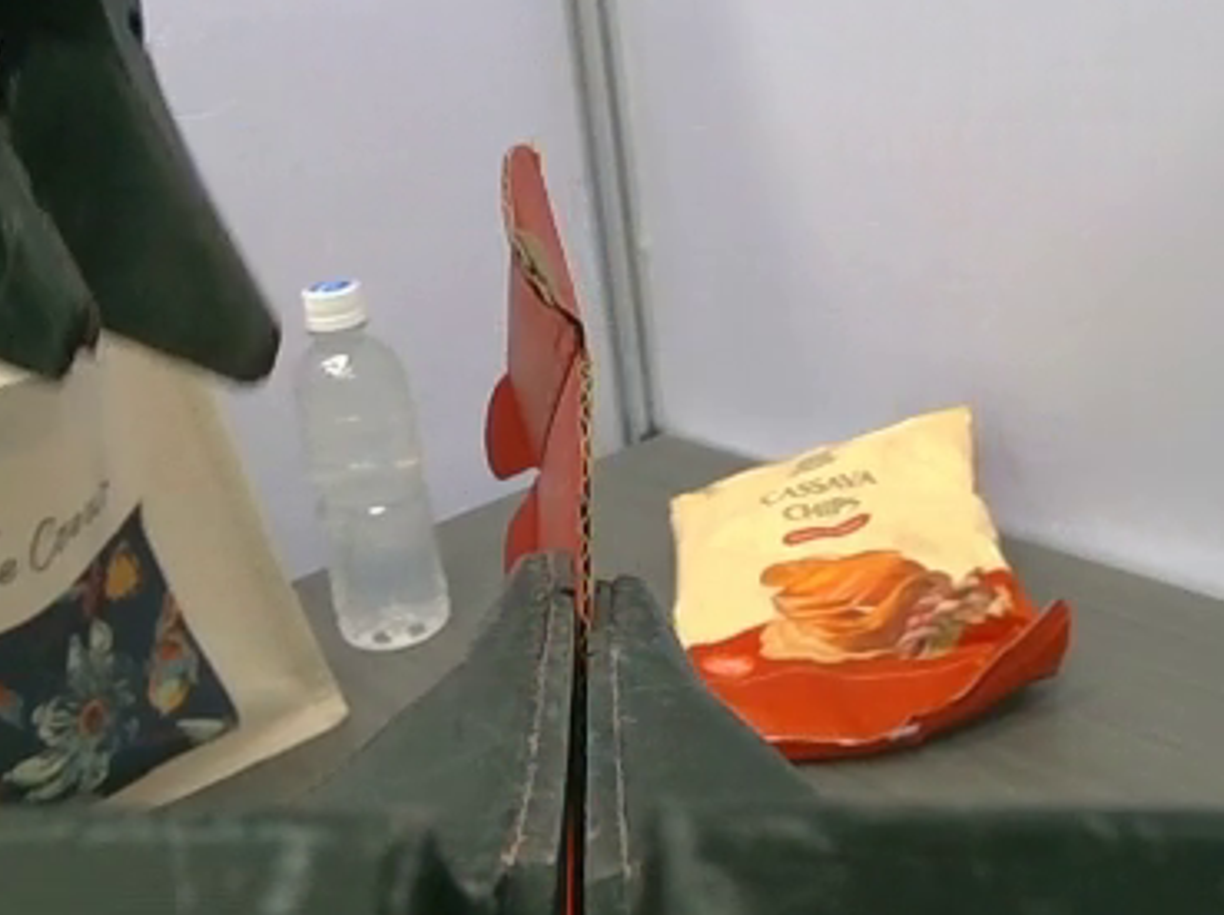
The snack bag located at (854,608) is fixed in place; which horizontal direction should the bottle located at (353,389) be shifted to reach it?
1. right 2. left
1
In terms of width, is the bottle located at (353,389) smaller than 0.09 metres?
1. No 2. Yes
2
is the bottle located at (353,389) down or up from the snack bag located at (854,608) in the photo? select one
1. up 2. down
1
